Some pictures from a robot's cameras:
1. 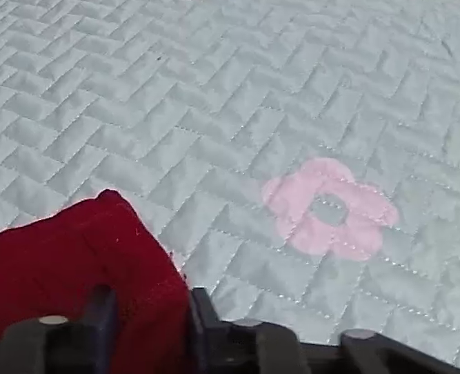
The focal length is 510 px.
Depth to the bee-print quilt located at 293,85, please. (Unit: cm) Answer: roughly 25.2 cm
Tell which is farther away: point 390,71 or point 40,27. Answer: point 40,27
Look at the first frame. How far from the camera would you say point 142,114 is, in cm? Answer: roughly 24.5 cm
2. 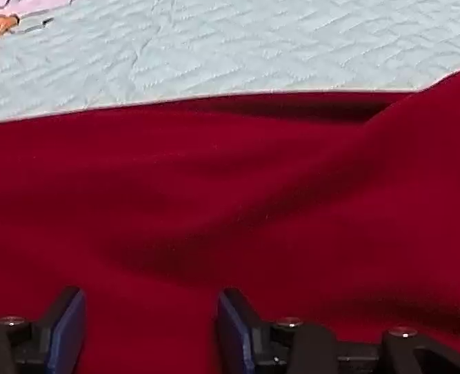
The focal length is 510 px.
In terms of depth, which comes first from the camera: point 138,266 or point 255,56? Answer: point 138,266
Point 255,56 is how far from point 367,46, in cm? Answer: roughly 7.5 cm
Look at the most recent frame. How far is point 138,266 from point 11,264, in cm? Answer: roughly 4.4 cm
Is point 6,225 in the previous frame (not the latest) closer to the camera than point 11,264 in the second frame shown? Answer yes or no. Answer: no
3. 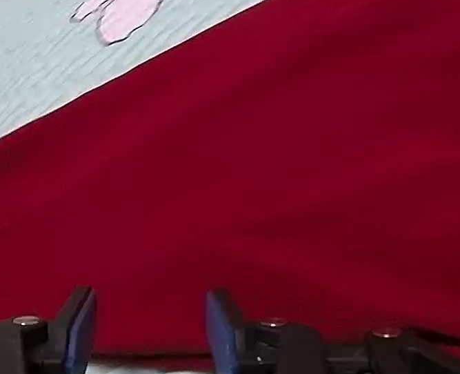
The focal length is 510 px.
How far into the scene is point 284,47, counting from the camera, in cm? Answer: roughly 24.8 cm
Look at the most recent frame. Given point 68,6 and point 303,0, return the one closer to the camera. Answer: point 303,0
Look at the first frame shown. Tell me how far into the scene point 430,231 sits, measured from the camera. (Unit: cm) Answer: roughly 19.2 cm
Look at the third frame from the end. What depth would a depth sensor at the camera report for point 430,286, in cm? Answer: roughly 17.7 cm
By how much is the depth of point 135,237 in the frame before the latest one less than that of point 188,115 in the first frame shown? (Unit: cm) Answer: 7.5 cm
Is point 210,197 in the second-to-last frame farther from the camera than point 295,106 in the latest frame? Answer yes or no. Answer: no
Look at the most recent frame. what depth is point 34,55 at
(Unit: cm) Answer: roughly 42.6 cm
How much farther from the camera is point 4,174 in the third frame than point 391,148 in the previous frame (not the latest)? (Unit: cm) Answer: 10.4 cm
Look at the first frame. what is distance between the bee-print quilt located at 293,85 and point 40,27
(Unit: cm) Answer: roughly 17.4 cm
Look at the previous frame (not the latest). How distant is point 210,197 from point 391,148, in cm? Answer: roughly 8.7 cm
